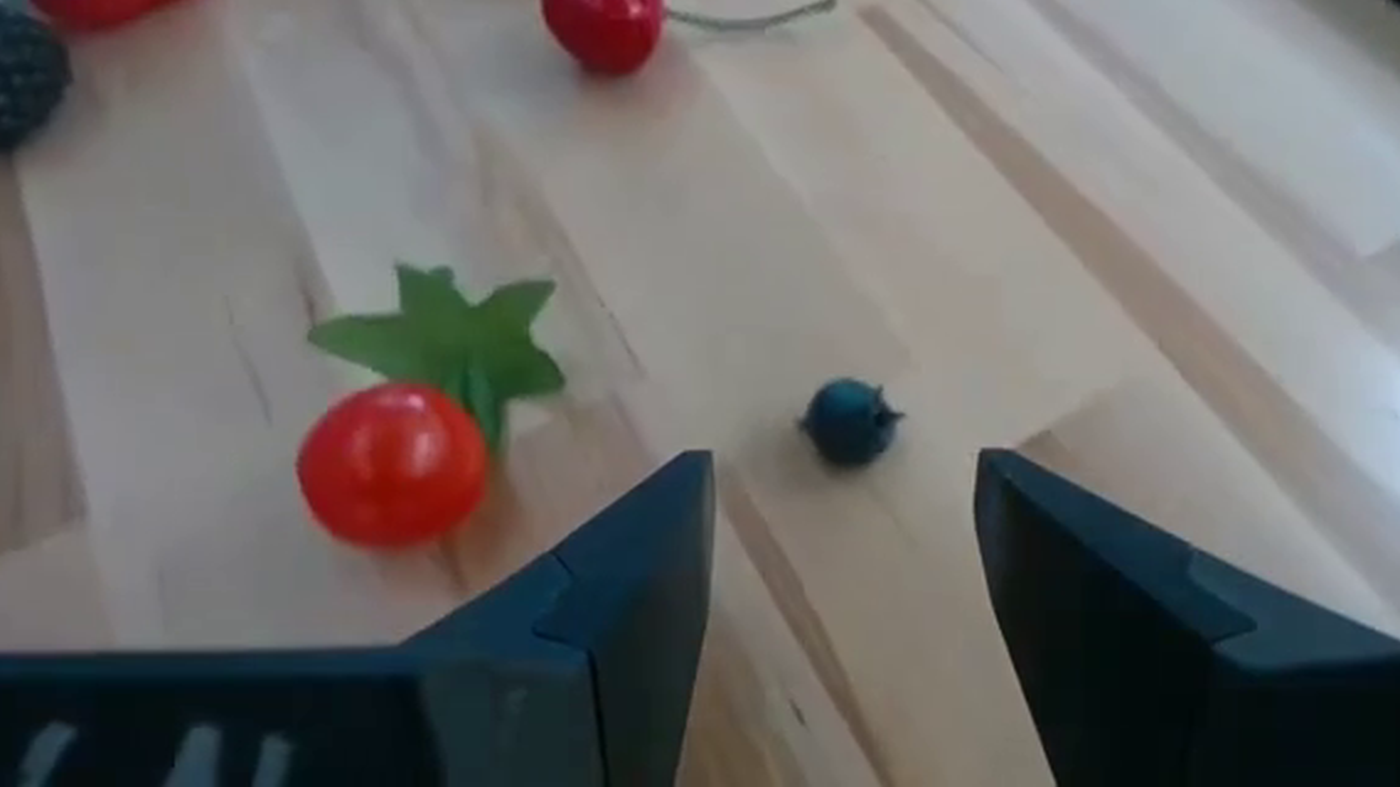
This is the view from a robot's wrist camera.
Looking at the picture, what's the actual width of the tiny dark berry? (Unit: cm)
around 1.6 centimeters
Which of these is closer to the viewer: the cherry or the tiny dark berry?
the tiny dark berry
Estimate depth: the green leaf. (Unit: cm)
around 13.8 centimeters
